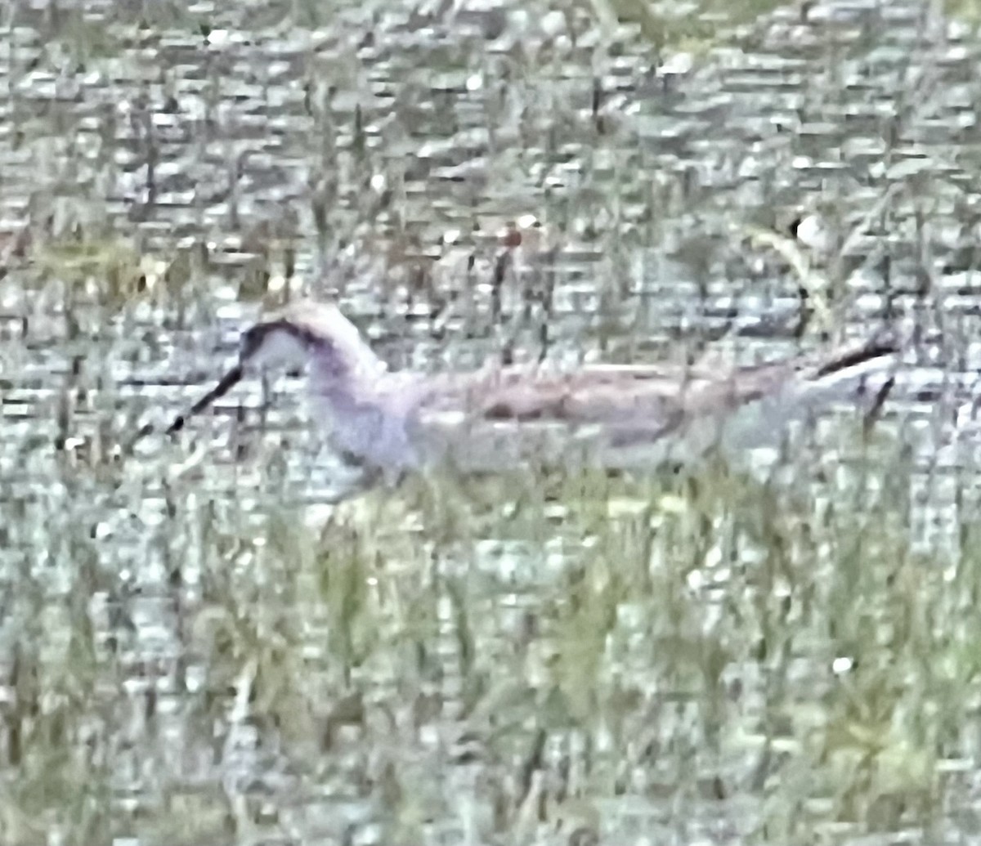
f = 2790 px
The span of the swimming bird at column 544, row 400 along its longest direction is 21.0 cm.
The swimming bird at column 544, row 400 has a depth from the camera of 80.2 cm.
